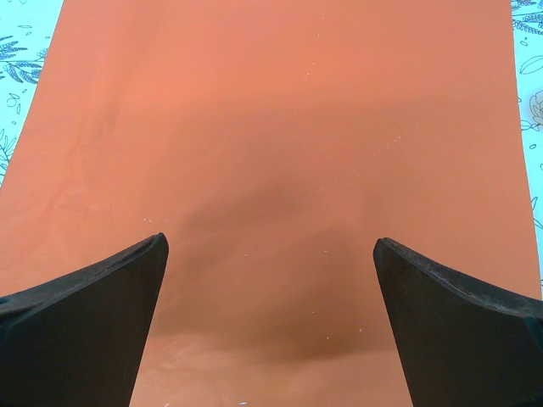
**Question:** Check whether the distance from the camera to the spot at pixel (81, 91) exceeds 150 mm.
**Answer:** yes

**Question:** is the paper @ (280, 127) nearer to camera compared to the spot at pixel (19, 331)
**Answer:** no

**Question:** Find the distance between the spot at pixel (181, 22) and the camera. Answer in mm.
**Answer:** approx. 209 mm

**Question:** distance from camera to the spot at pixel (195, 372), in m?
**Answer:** approx. 0.156 m

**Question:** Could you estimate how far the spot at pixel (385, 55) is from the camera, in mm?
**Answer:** approx. 202 mm

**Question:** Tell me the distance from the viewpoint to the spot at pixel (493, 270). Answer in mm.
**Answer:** approx. 168 mm

